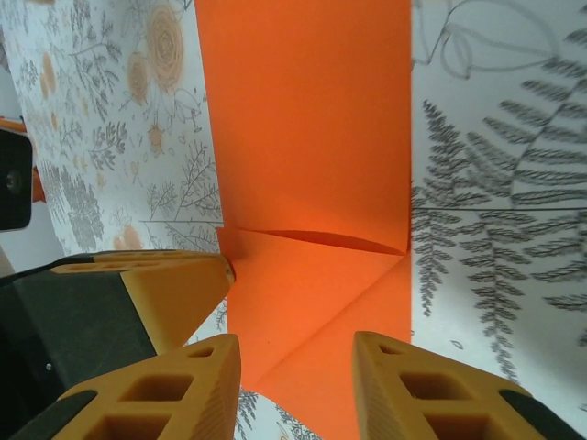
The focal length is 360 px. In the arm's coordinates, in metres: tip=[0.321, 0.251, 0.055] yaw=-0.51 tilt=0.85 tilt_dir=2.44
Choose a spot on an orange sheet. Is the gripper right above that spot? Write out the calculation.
Orange sheet: pixel (308, 77)
Going straight down, the gripper lands at: (385, 298)
Error right in the picture ≈ -0.034 m
Error up in the picture ≈ 0.069 m
Picture right, in the arm's axes = (cos(yaw), sin(yaw)) = (cos(-0.51), sin(-0.51)) = (0.873, -0.488)
Picture up, in the arm's axes = (-sin(yaw), cos(yaw)) = (0.488, 0.873)
Move = error right × picture right + error up × picture up = -0.034 × (0.873, -0.488) + 0.069 × (0.488, 0.873) = (0.004, 0.077) m
New position = tip + move = (0.321, 0.251) + (0.004, 0.077) = (0.325, 0.328) m
Distance to move = √(0.004² + 0.077²) = 0.077 m
Lined up (within 0.02 m)? 0.077 ≥ 0.02, so no
